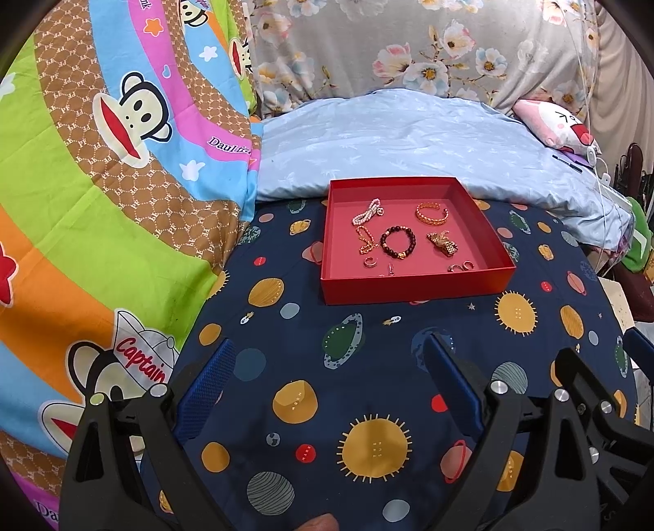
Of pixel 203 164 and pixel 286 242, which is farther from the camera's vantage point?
pixel 203 164

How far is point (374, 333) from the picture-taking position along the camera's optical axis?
0.27 m

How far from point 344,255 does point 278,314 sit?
12.9cm

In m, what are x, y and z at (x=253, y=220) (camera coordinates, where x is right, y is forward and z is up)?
(-0.145, 0.473, 0.088)

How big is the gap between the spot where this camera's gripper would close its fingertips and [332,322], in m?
0.16

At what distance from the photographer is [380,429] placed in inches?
7.72

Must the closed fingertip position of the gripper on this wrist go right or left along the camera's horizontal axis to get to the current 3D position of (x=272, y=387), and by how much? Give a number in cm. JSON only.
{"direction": "left", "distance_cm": 5.7}

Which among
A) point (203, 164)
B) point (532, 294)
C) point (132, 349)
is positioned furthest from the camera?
point (203, 164)

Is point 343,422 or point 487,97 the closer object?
point 343,422

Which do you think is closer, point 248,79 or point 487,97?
point 248,79

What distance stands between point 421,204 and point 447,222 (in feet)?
0.19

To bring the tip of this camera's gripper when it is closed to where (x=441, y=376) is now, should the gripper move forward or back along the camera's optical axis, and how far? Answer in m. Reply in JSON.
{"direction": "back", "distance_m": 0.041}

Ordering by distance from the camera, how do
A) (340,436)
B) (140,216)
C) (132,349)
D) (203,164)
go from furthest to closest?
(203,164), (140,216), (132,349), (340,436)

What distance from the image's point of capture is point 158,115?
358mm

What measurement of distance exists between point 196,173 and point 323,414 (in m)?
0.48

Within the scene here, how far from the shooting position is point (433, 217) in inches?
15.90

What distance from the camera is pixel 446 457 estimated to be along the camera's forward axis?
0.16 meters

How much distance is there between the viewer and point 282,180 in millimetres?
481

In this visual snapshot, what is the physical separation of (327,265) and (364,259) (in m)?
0.07

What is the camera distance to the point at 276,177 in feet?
1.61

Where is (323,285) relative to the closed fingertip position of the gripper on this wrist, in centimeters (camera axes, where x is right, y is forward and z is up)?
(-0.3, 14.8, 1.2)

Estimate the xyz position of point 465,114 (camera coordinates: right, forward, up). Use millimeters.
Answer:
(564, 778, 614)

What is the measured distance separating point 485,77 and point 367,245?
3.733 feet

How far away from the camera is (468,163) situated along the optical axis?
1.573 ft

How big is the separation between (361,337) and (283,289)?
125mm

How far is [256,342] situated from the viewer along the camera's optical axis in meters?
0.28

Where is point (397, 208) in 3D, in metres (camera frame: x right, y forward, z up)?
(0.125, 0.431, 0.101)
